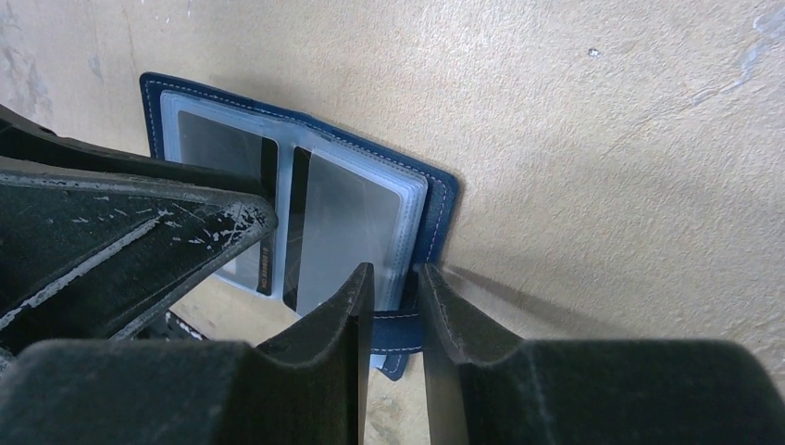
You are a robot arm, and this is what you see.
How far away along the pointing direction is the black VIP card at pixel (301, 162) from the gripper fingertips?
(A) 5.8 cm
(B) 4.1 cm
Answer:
B
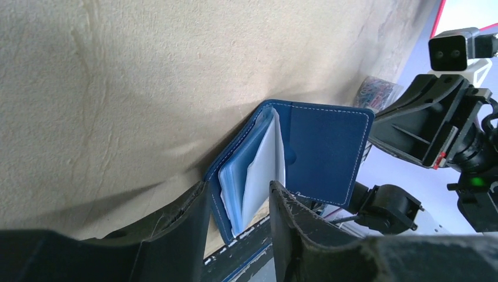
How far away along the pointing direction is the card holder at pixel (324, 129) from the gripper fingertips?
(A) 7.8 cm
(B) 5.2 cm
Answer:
B
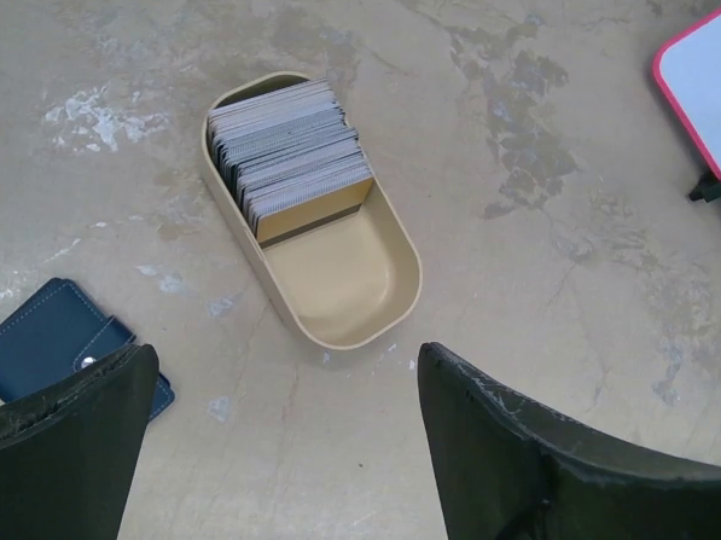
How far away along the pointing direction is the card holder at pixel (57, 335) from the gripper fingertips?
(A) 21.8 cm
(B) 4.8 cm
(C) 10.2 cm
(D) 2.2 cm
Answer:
C
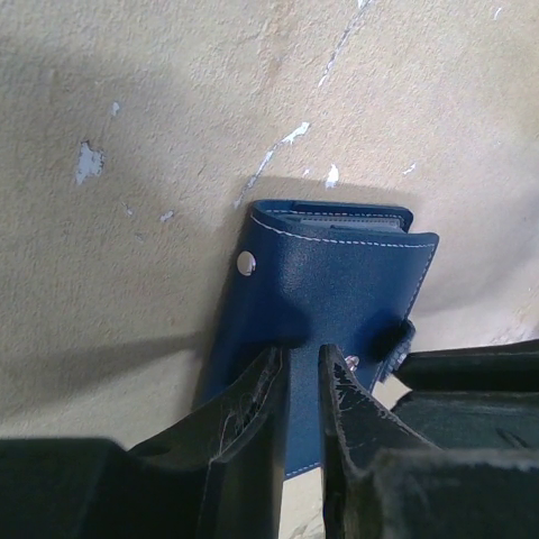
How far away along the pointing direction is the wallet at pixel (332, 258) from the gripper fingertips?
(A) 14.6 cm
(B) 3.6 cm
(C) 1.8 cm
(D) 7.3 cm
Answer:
C
